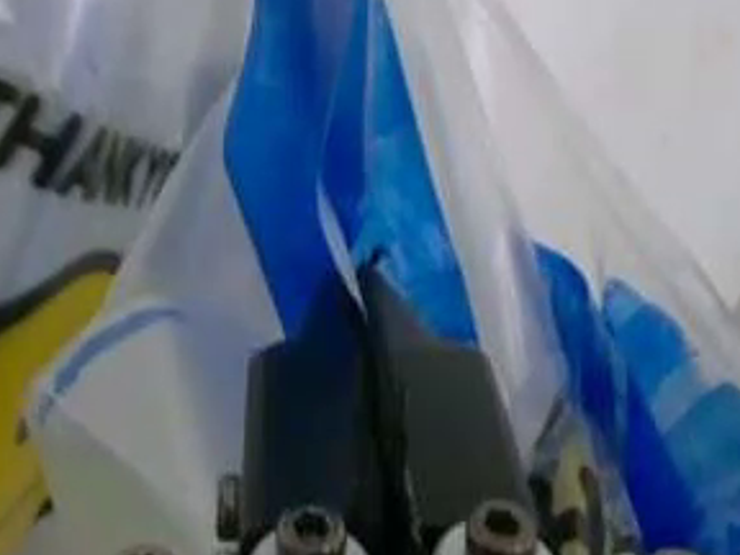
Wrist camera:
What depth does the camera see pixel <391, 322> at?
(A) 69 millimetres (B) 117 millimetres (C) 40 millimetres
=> B
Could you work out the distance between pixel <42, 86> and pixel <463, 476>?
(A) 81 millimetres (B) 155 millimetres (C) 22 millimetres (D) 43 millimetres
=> B
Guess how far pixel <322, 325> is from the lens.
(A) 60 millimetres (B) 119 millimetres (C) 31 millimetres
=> B
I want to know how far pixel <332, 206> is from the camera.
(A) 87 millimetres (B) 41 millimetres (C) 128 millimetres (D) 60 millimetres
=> C
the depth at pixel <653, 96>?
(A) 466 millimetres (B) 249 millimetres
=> A
